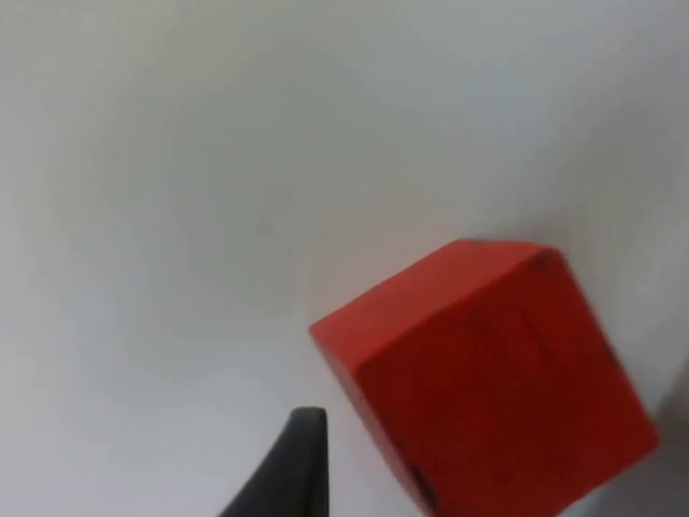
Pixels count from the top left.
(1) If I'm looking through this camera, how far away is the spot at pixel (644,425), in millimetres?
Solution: Around 133 mm
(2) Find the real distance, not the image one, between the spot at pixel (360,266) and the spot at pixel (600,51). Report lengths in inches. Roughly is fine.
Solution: Around 3 in
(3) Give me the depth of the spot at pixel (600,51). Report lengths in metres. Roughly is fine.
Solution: Around 0.18 m
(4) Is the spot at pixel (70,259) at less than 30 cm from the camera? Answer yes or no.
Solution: Yes
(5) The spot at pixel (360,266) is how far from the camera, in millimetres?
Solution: Around 168 mm
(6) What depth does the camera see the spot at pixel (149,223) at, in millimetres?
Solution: Around 157 mm
